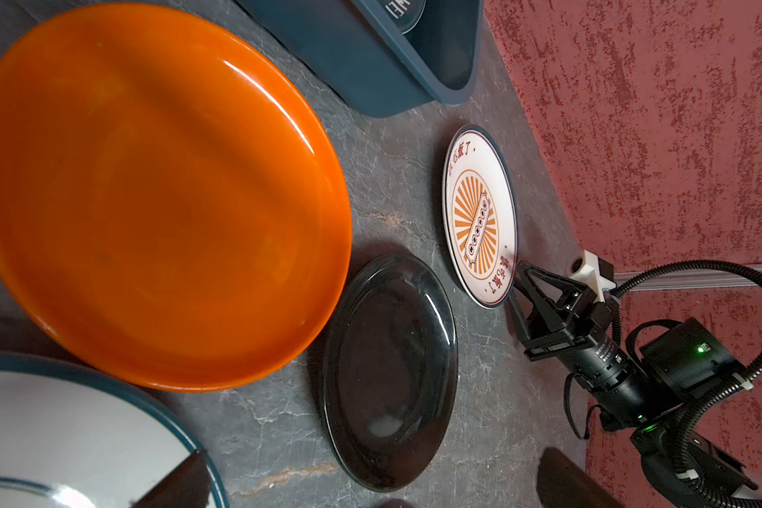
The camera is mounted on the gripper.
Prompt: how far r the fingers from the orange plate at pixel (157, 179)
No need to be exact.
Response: Around 13 cm.

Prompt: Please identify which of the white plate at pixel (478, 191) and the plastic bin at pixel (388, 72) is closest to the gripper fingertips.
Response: The plastic bin.

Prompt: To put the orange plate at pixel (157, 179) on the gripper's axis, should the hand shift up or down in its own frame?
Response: Up.

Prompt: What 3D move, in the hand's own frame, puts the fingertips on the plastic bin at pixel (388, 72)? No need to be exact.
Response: 1 cm to the right; 10 cm up; 15 cm forward.

